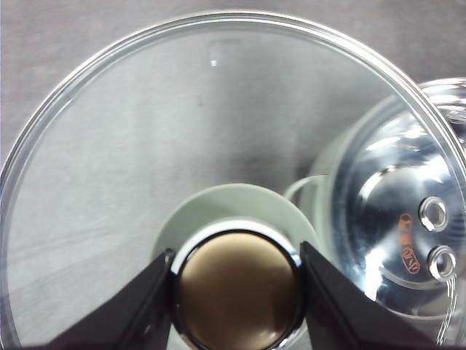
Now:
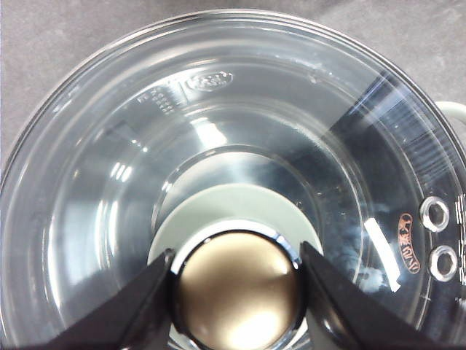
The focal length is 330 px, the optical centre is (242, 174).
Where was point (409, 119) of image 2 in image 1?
out of view
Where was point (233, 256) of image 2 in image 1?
moved
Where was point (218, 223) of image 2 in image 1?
moved
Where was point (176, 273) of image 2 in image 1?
moved
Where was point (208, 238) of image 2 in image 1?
moved
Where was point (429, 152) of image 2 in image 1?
out of view
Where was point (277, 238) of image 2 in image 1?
moved
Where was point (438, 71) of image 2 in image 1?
out of view
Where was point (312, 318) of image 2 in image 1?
on the gripper
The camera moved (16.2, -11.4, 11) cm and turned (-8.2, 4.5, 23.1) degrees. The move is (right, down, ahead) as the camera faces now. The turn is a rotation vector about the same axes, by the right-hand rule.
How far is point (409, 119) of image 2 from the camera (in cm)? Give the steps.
Same point in image 1: out of view, so can't triangulate
Depth by eye ≈ 17.7 cm
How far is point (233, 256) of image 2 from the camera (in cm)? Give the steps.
Same point in image 1: it moved, so can't triangulate
Depth by eye ≈ 9.5 cm
